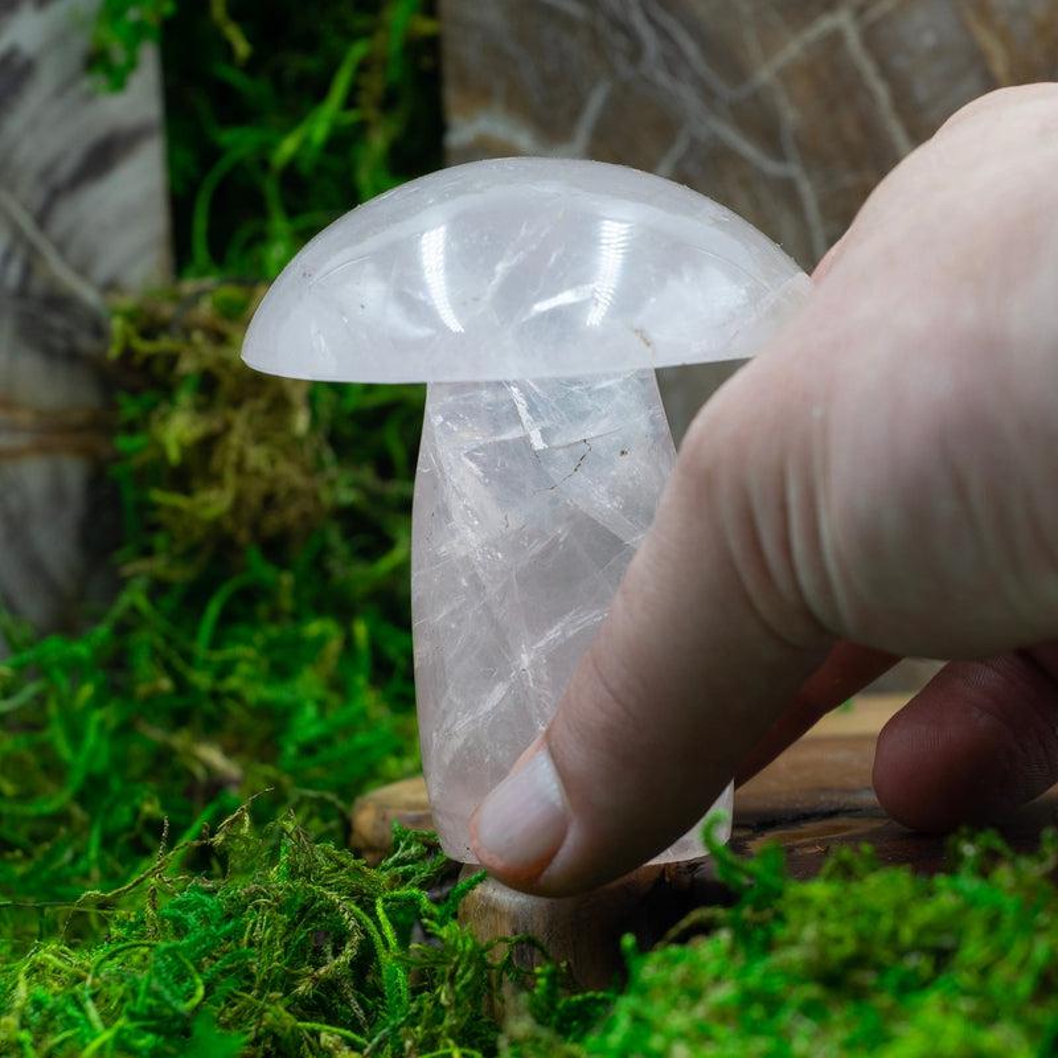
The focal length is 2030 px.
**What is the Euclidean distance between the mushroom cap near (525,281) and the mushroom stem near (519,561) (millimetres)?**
43 millimetres.

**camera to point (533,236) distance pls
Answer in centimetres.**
25.4 centimetres.

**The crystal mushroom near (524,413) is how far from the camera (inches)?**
10.7 inches.

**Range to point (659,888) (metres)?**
0.274 metres.

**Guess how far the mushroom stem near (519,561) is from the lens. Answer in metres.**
0.275 metres.

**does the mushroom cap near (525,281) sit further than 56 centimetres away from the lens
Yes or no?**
No.

